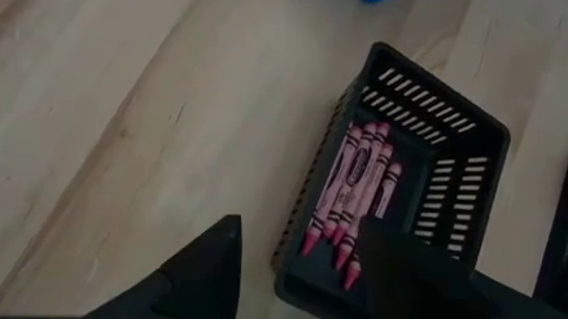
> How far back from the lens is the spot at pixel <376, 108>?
The camera is 29.0 cm from the spot at pixel <376, 108>.
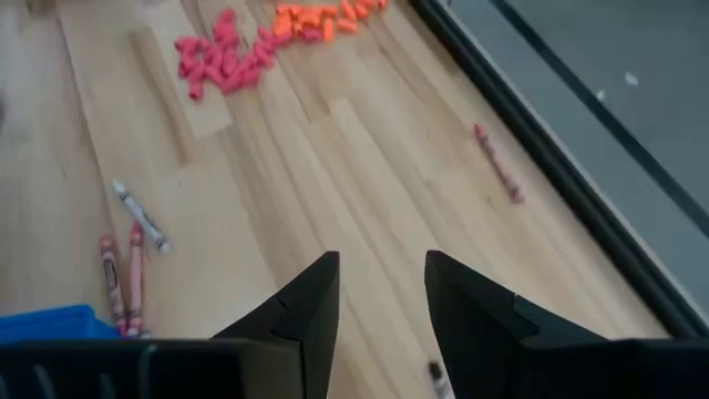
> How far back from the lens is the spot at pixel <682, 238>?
The camera is 122.8 cm from the spot at pixel <682, 238>.
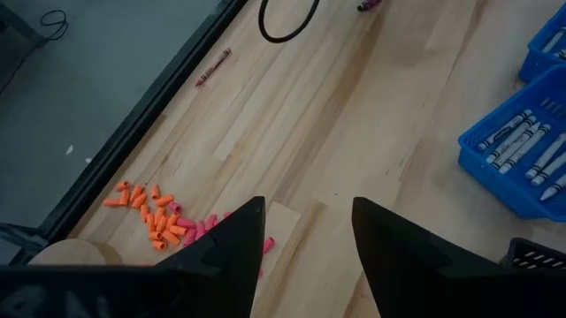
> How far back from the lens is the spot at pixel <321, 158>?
The camera is 38.7 cm from the spot at pixel <321, 158>.
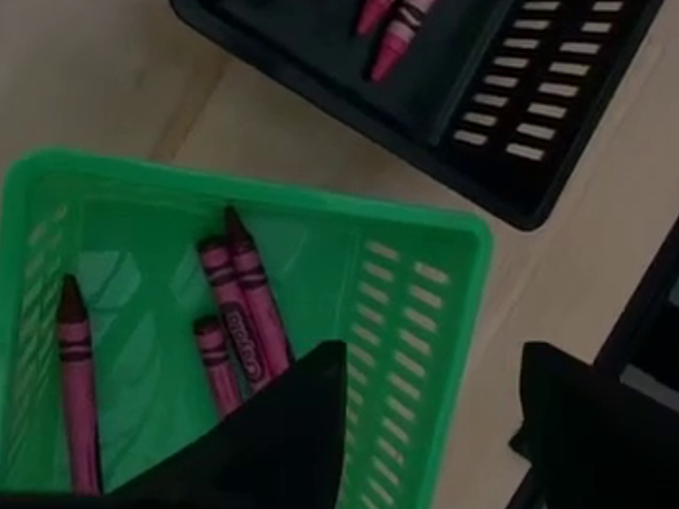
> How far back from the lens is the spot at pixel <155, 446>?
The camera is 20.4 cm from the spot at pixel <155, 446>.
